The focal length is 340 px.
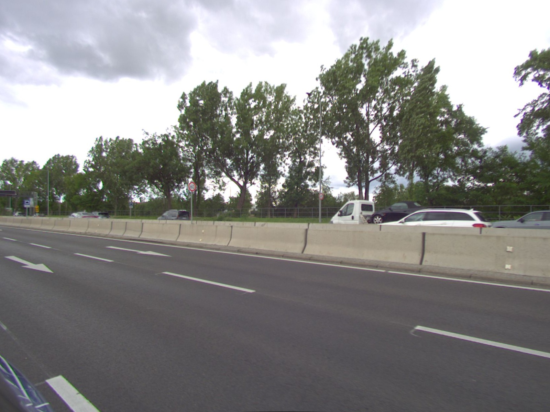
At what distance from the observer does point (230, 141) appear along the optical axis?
4284 centimetres

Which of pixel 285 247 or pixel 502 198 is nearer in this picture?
pixel 285 247

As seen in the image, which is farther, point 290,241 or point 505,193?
point 505,193

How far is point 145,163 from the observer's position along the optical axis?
44729mm

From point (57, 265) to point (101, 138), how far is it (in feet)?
242

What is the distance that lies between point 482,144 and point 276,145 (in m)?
24.6

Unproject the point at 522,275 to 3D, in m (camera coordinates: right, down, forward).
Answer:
(4.78, 1.30, 6.46)

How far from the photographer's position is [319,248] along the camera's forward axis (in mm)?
9963

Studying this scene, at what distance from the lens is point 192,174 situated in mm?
55218

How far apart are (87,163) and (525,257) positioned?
8116 centimetres

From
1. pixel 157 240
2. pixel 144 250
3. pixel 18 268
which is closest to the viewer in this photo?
pixel 18 268

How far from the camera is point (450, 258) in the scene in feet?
24.6

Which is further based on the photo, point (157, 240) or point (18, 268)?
point (157, 240)

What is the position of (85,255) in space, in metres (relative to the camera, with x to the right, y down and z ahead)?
(-6.45, 1.65, 11.91)

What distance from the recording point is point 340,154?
43829mm

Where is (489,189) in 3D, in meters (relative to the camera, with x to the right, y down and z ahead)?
(19.99, -1.48, 31.27)

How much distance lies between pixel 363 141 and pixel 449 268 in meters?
29.2

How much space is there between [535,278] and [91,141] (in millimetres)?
82075

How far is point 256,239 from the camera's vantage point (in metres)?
11.8

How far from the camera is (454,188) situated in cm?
3330

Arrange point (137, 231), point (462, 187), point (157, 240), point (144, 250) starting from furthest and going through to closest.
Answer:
point (462, 187) > point (137, 231) > point (157, 240) > point (144, 250)

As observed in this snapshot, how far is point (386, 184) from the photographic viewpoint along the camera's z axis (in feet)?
130

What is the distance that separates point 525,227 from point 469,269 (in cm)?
619
